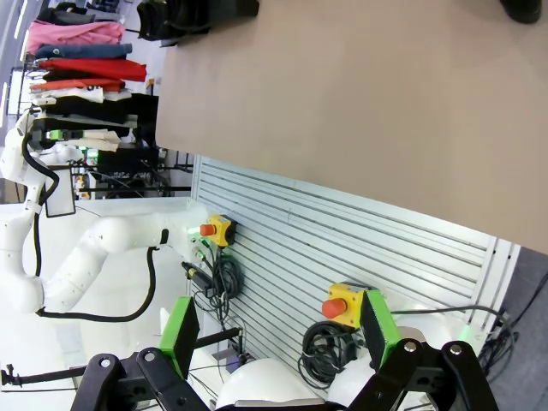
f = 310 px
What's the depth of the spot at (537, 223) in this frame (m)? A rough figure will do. About 0.29 meters.
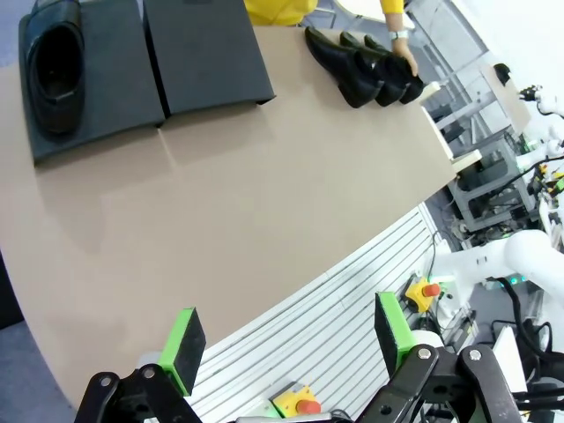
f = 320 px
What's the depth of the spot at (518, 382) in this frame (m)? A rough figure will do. About 0.94 meters.
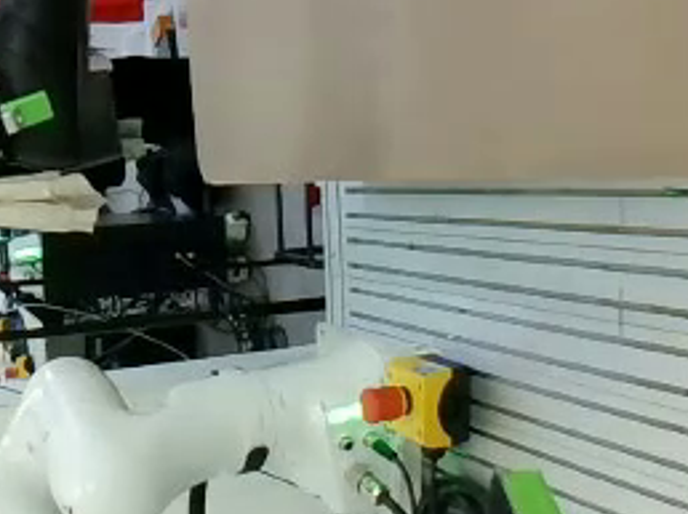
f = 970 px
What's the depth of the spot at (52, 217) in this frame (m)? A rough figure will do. About 2.14 meters.
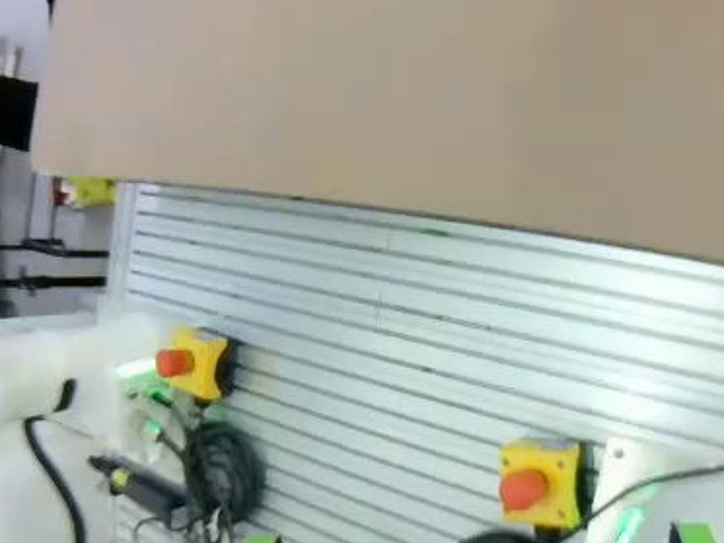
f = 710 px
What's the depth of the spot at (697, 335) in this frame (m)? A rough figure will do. About 0.61 meters.
